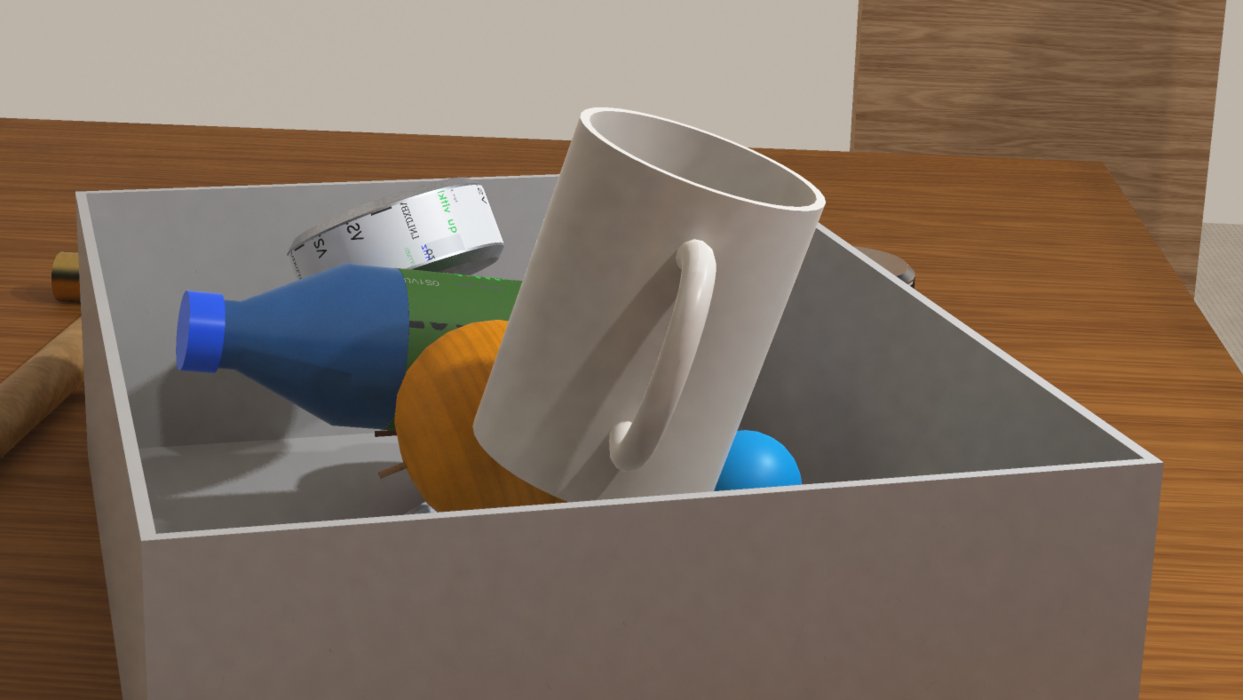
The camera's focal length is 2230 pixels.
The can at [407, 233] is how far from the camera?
34.5 inches
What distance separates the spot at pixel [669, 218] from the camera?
26.2 inches
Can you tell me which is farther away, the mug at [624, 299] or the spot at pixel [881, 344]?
The spot at pixel [881, 344]
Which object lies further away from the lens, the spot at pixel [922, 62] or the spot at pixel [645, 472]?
The spot at pixel [922, 62]
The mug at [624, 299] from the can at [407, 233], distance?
8.7 inches
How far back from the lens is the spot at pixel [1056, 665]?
26.7 inches
